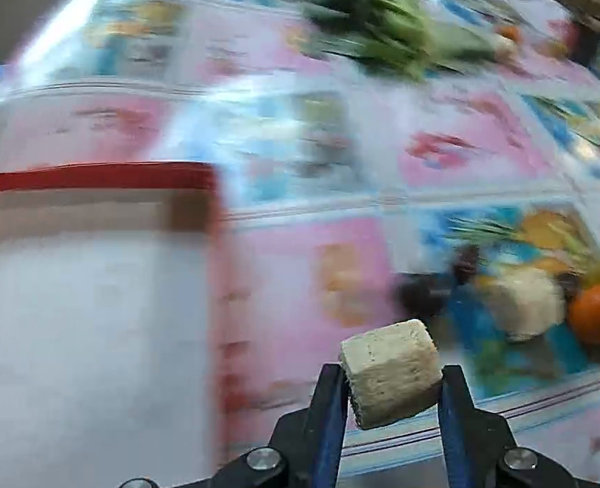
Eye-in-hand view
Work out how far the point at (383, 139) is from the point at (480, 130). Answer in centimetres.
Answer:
It's about 8.5 centimetres.
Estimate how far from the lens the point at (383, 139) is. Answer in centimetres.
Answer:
31.1 centimetres.
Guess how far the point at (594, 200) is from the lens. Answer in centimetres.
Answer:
The camera is 27.3 centimetres from the point at (594, 200).
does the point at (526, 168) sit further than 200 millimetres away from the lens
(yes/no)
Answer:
Yes
